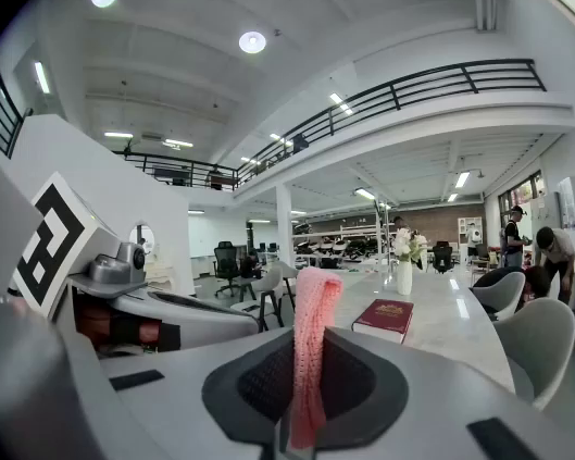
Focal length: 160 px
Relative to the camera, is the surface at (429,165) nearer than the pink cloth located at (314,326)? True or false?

false

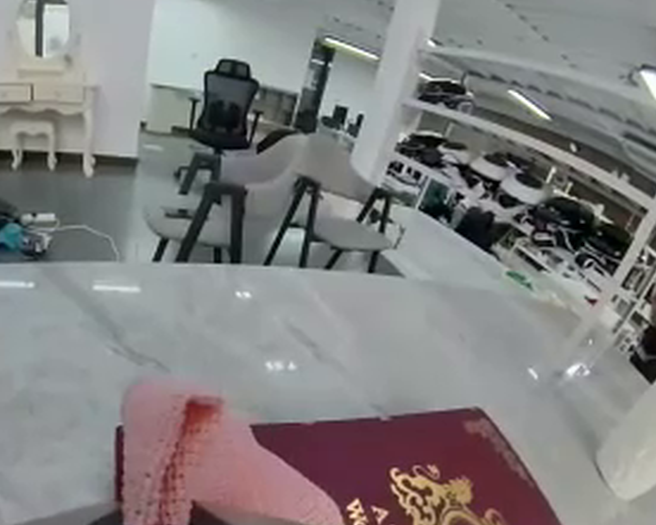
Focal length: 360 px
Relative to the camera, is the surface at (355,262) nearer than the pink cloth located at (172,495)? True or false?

false

